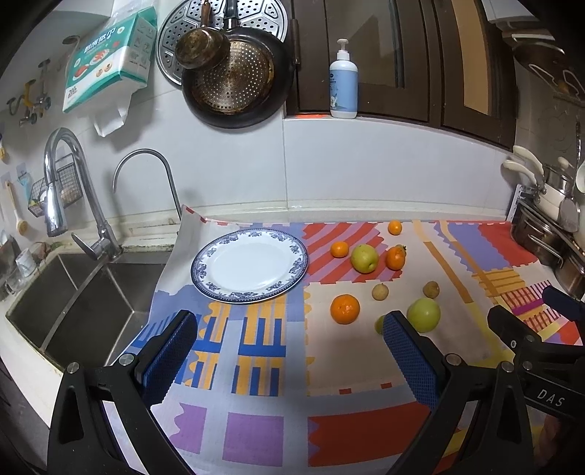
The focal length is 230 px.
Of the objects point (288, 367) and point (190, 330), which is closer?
point (190, 330)

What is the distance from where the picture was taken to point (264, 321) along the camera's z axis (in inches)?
12.08

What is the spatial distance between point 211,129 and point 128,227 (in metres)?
0.39

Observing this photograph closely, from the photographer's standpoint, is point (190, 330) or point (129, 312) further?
point (129, 312)

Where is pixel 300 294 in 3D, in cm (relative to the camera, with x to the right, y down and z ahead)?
(1.6, 7.3, 34.8)

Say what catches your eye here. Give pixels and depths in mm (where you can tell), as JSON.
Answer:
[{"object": "steel sink", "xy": [73, 303]}, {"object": "empty blue-rimmed white plate", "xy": [249, 269], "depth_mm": 402}, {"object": "patterned mat", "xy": [256, 365], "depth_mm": 248}, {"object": "yellow-green apple", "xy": [364, 258], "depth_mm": 359}, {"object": "big green fruit", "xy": [423, 314], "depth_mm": 255}]

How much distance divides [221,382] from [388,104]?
2.066ft

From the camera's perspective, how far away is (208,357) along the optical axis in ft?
0.84

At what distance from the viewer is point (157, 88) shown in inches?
13.44

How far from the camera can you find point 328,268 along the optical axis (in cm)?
40.0

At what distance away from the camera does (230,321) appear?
308 millimetres

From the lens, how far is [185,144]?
1.400 ft

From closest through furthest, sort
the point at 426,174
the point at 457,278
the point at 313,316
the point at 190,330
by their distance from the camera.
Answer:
the point at 190,330 → the point at 313,316 → the point at 457,278 → the point at 426,174

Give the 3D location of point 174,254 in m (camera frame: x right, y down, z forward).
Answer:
(-0.227, 0.013, 0.402)

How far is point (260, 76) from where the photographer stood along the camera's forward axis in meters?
0.32

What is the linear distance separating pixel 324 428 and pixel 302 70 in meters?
0.63

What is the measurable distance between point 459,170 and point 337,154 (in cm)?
33.4

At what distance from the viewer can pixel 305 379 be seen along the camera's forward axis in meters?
0.23
